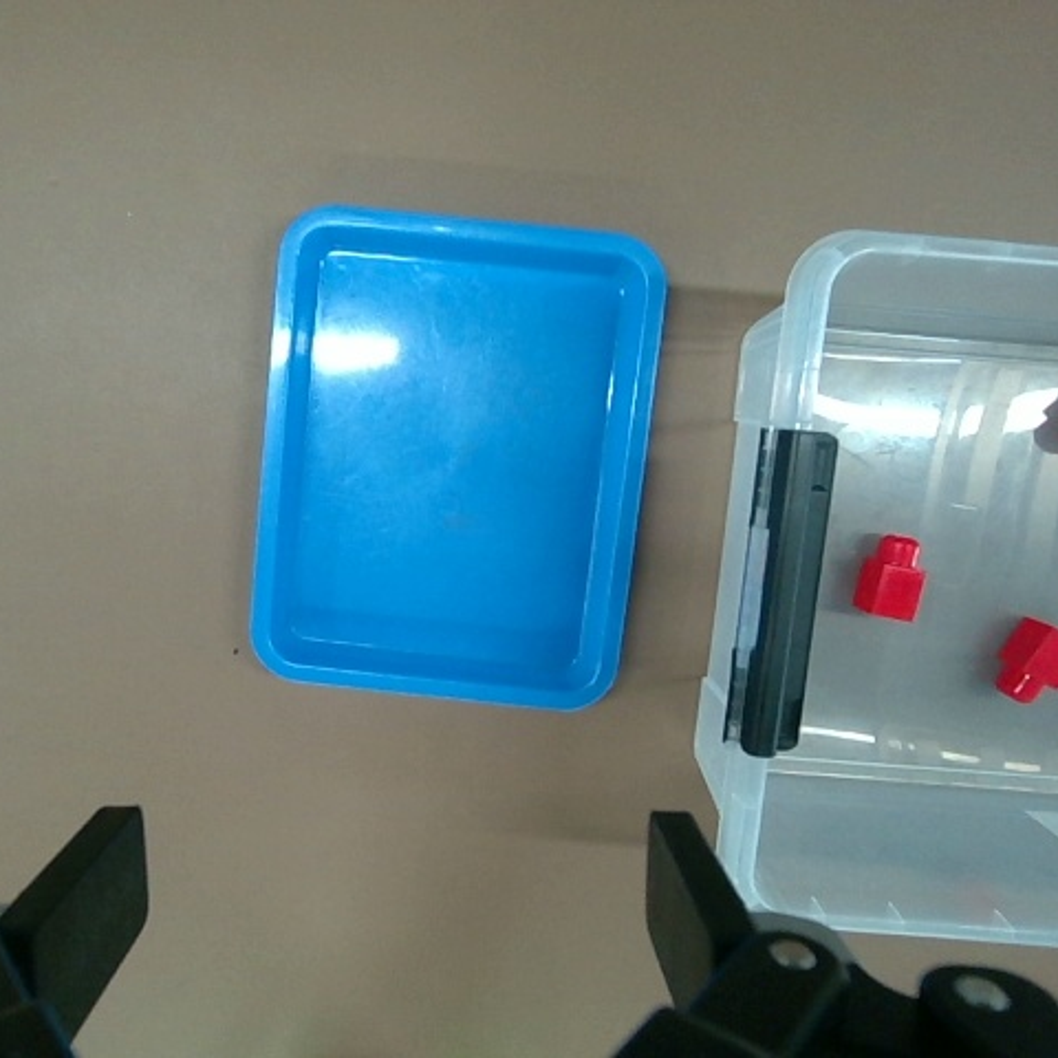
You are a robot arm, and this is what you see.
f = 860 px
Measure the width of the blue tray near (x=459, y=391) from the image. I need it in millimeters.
263 millimeters
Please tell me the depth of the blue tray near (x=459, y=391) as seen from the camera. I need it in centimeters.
61.2 centimeters
